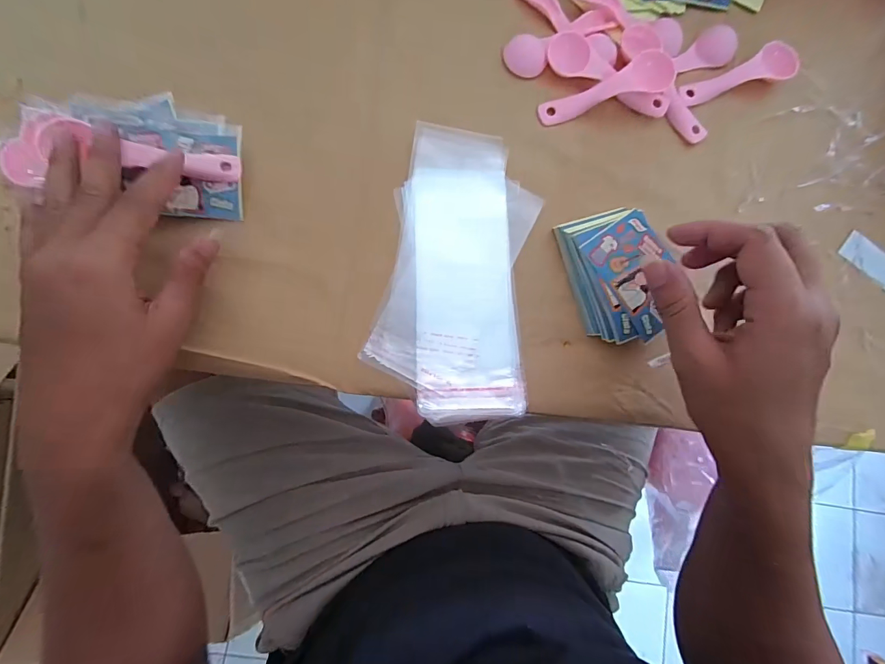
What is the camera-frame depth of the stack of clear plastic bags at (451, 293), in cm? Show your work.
Edges: (462, 130), (439, 426)
Real size across the line of sight ~ 22.7 cm
Size in the image = sqrt((462 - 439)**2 + (426 - 130)**2) = 297 px
Focal length ~ 400 px
Distance = focal length * real size / size in the image = 400 * 22.7 / 297 = 30.6 cm
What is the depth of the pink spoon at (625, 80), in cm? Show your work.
Edges: (540, 105), (669, 89)
Real size across the line of sight ~ 10.9 cm
Size in the image = sqrt((669 - 540)**2 + (105 - 89)**2) = 130 px
Distance = focal length * real size / size in the image = 400 * 10.9 / 130 = 33.5 cm
